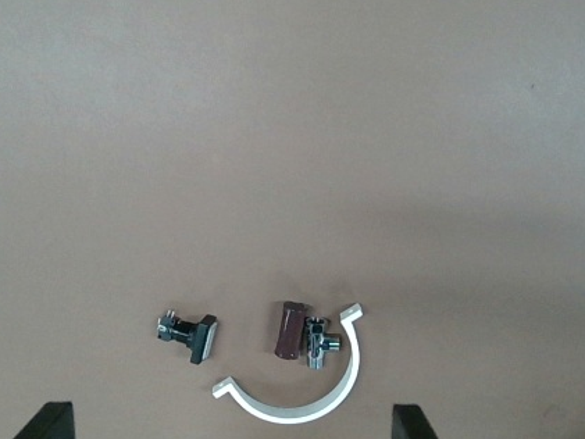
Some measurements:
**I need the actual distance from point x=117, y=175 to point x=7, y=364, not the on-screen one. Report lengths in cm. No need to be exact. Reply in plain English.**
The direct distance between point x=117, y=175 and point x=7, y=364 works out to 27 cm.

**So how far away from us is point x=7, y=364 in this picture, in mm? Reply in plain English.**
Point x=7, y=364 sits 629 mm from the camera.

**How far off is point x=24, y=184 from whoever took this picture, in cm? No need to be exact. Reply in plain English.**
Looking through the camera, point x=24, y=184 is about 60 cm away.

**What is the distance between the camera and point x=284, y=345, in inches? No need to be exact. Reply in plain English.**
The range from the camera to point x=284, y=345 is 24 in.

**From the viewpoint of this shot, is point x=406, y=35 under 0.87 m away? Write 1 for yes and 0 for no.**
1

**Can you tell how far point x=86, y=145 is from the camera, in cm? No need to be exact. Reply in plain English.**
From the viewpoint of this photo, point x=86, y=145 is 59 cm away.

